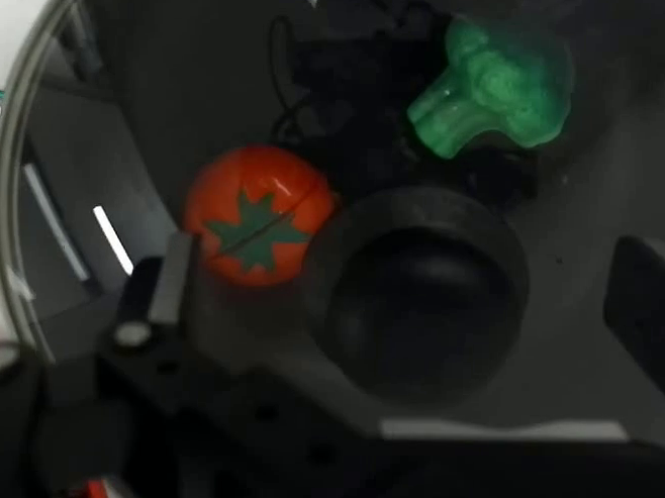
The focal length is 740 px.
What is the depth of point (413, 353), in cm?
17.3
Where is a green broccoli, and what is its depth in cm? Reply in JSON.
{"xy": [495, 92], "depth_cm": 26.4}
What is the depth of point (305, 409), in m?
0.092
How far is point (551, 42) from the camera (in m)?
0.270
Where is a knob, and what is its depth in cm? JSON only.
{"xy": [419, 314], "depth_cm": 17.2}
